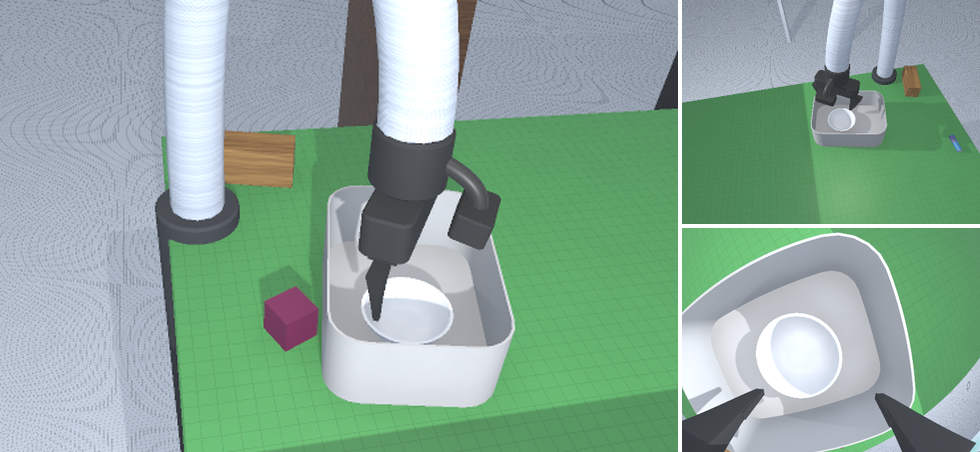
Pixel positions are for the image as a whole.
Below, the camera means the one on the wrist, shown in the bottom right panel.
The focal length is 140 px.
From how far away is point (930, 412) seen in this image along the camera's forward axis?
1.292 meters

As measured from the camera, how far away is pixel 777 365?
5.82 inches

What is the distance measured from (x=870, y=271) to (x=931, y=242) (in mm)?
167

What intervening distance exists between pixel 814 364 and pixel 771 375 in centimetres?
4.8

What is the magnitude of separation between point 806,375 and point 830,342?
0.161 feet

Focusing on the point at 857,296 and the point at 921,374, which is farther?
the point at 921,374

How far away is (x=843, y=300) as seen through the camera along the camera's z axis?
0.150m

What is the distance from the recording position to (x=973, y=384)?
1307 mm

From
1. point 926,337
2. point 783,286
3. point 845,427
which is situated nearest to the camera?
point 845,427

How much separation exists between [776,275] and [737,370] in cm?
13.2

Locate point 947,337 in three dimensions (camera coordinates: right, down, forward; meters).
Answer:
(0.184, -0.003, 0.168)

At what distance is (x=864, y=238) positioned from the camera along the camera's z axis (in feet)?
0.464

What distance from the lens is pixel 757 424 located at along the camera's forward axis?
152 millimetres

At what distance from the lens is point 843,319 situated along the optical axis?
15.3cm

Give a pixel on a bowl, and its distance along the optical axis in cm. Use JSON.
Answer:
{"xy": [799, 355], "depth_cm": 15.2}

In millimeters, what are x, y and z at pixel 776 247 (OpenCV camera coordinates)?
(-67, -114, 138)

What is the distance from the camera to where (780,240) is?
13.6cm

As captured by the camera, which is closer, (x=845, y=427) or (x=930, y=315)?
(x=845, y=427)

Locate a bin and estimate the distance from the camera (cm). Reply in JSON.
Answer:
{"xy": [822, 290], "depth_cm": 14.7}
